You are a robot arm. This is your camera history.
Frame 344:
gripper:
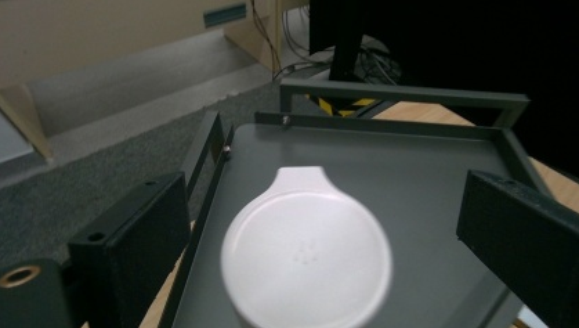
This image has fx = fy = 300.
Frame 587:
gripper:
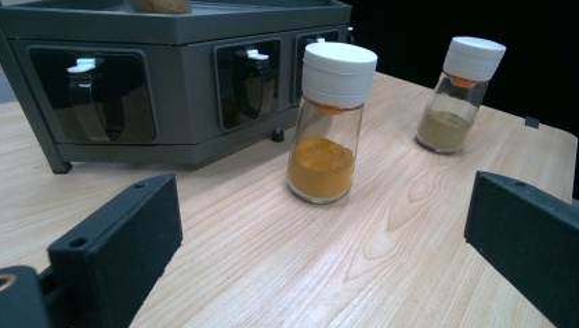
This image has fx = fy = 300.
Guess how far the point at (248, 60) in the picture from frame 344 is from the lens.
approx. 2.19 meters
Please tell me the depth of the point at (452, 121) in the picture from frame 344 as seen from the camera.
approx. 0.66 meters
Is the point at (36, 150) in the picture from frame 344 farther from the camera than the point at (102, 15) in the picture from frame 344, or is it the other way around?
the point at (36, 150) in the picture from frame 344
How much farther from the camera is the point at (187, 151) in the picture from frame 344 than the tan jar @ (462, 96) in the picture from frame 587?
1.13 meters
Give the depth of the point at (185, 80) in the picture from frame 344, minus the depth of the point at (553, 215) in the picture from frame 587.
1.90 meters
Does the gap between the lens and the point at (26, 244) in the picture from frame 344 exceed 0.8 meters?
yes
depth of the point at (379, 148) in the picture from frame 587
approx. 0.41 meters
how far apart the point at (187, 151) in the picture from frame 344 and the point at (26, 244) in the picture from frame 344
approx. 0.71 meters
